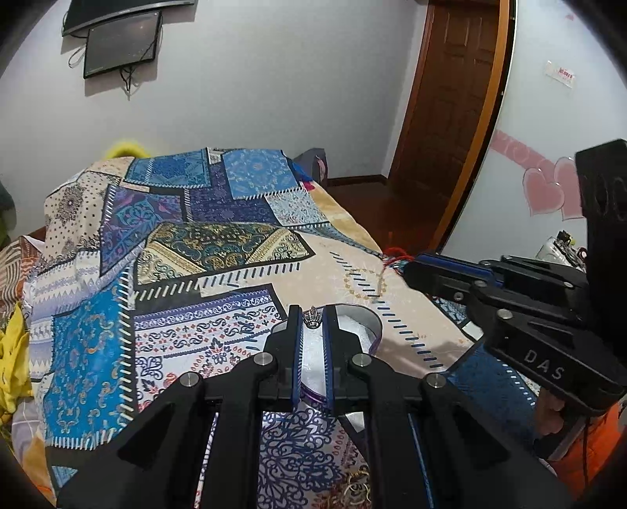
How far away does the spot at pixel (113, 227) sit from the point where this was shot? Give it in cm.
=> 33.8cm.
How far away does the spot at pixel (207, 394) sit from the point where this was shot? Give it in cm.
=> 6.2cm.
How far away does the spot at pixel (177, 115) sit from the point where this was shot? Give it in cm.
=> 98.0cm.
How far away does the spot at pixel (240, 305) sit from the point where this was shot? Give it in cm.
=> 25.3cm.
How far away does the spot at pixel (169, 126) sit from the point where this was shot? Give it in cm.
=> 99.0cm.
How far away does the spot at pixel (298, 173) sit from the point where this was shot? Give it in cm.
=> 69.8cm.
